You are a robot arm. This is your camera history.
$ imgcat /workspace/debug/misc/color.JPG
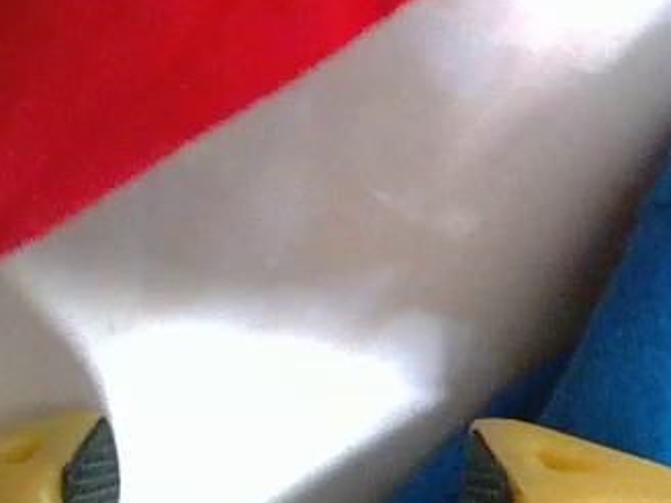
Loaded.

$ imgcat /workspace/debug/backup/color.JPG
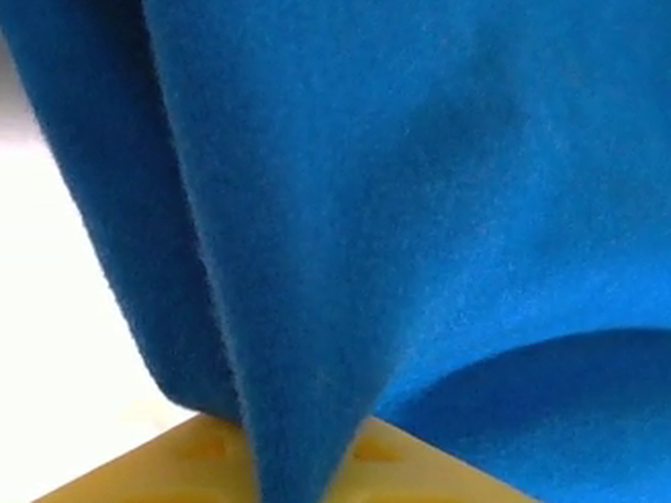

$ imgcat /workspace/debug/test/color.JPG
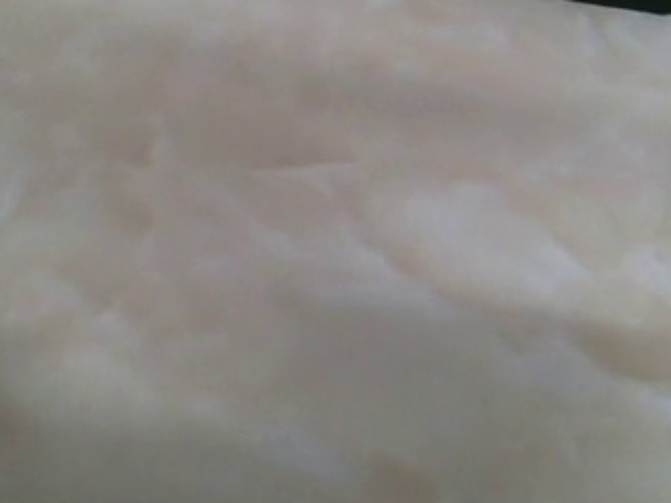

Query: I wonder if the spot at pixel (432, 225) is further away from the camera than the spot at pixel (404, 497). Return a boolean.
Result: true
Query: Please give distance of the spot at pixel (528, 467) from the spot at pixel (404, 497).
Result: 2.3 centimeters
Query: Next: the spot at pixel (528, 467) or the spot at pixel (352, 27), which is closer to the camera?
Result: the spot at pixel (528, 467)
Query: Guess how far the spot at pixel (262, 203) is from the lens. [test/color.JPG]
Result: 16.6 centimeters
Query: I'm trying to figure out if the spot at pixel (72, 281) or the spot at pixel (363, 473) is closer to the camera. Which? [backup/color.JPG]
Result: the spot at pixel (363, 473)
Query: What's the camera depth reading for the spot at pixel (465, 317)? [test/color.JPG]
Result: 15.9 centimeters
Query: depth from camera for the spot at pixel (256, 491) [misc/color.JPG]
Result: 10.2 centimeters
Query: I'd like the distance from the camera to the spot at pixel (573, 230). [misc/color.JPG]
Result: 10.3 centimeters
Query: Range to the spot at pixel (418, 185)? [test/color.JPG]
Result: 17.4 centimeters
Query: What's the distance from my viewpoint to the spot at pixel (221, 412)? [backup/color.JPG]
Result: 9.2 centimeters
